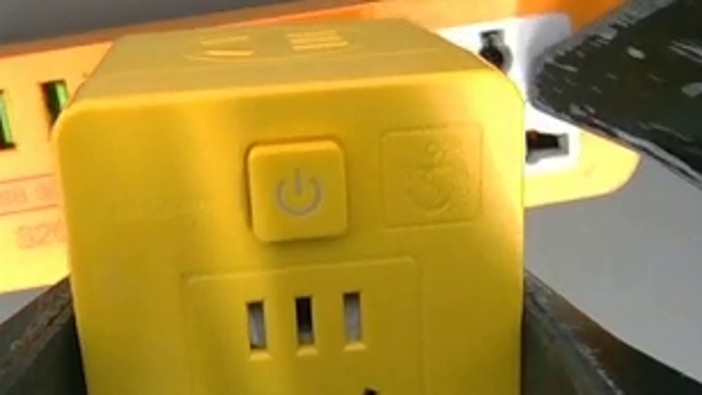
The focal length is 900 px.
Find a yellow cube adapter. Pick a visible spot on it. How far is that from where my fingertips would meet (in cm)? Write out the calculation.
Where the fingertips would meet: pixel (304, 291), depth ≈ 14.9 cm
Yellow cube adapter: pixel (294, 196), depth ≈ 11.3 cm
Forward = object depth − fingertip depth = 11.3 − 14.9 = -3.6 cm
Right of the fingertips ≈ -0.1 cm
Down from the fingertips ≈ -1.7 cm
Distance = √(forward² + right² + down²) = √((-3.6)² + (-0.1)² + (-1.7)²) = 4.0 cm
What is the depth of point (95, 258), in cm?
11.4
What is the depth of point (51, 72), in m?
0.18
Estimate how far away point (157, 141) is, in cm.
11.1
